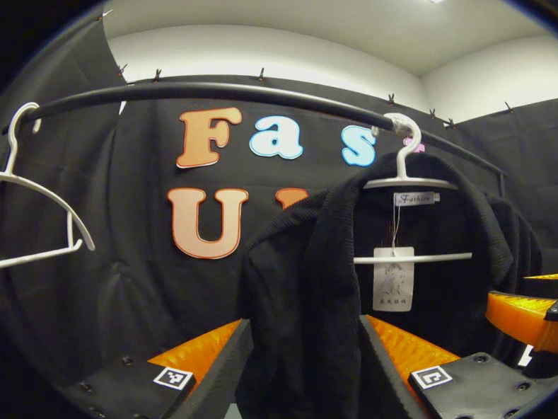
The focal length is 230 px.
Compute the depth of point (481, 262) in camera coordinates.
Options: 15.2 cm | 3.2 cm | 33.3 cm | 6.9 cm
15.2 cm
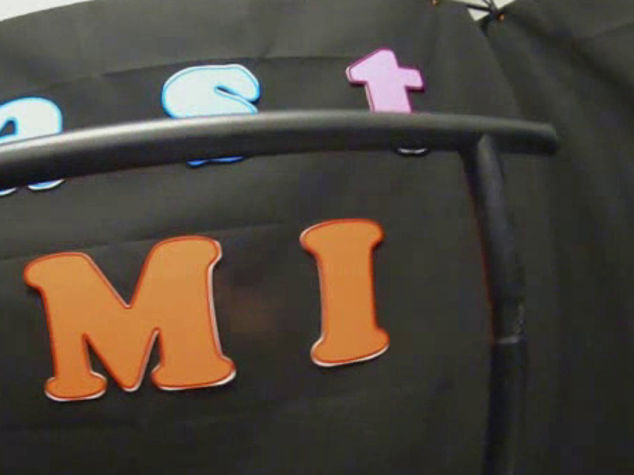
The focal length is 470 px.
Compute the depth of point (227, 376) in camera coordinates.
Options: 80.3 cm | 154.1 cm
80.3 cm
